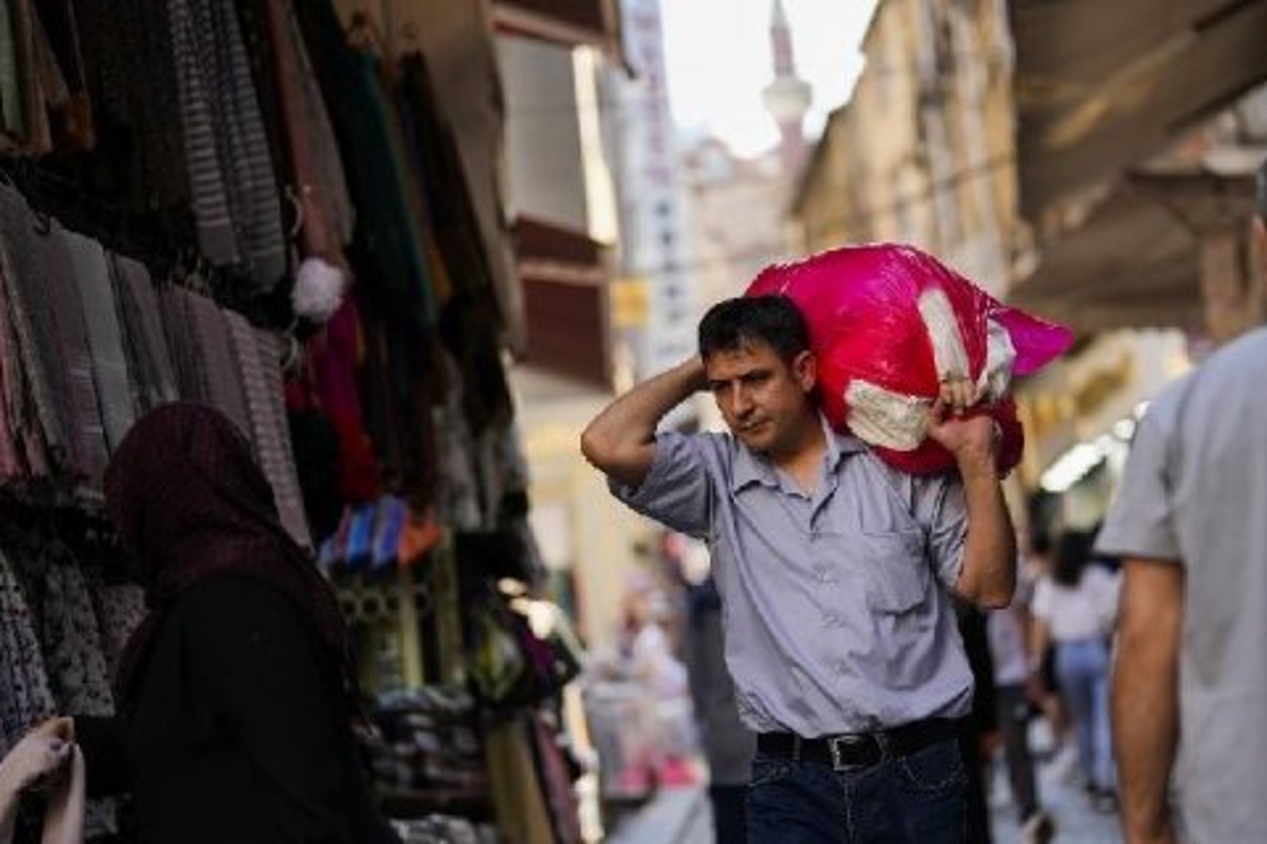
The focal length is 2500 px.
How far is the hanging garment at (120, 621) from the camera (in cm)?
619.5
